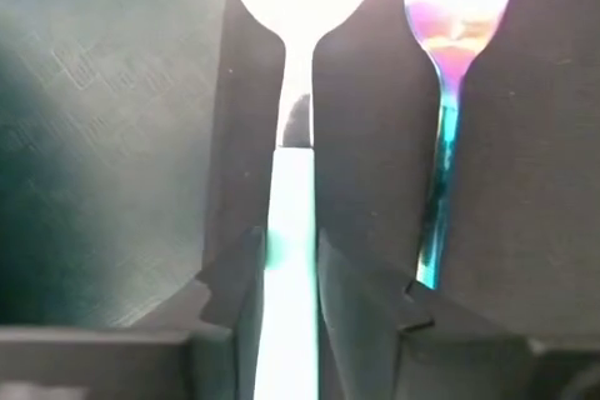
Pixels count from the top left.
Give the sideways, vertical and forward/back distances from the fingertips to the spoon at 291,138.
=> Seen from the gripper's frame, the fingertips reach the spoon at 291,138 by moving 0.00 metres to the left, 0.03 metres up and 0.01 metres forward.
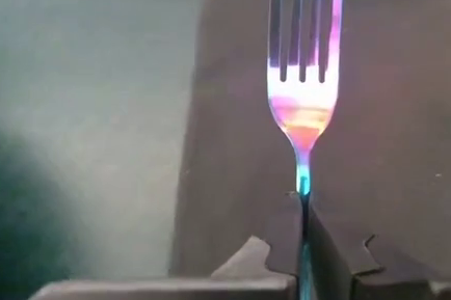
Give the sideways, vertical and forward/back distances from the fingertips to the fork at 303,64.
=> Seen from the gripper's frame, the fingertips reach the fork at 303,64 by moving 0.00 metres to the left, 0.04 metres up and 0.02 metres forward.
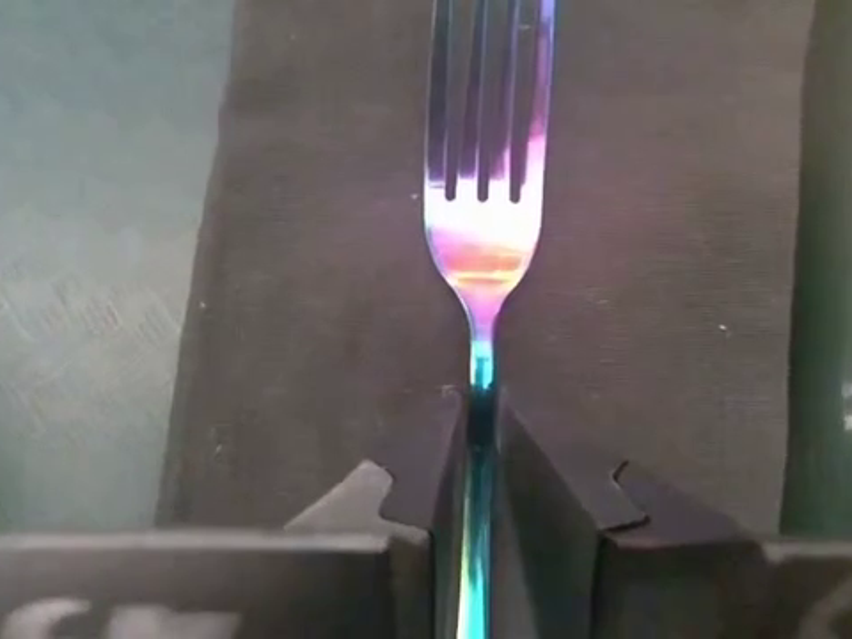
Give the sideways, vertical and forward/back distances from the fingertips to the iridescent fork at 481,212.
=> Seen from the gripper's frame, the fingertips reach the iridescent fork at 481,212 by moving 0.00 metres to the left, 0.04 metres up and 0.02 metres forward.
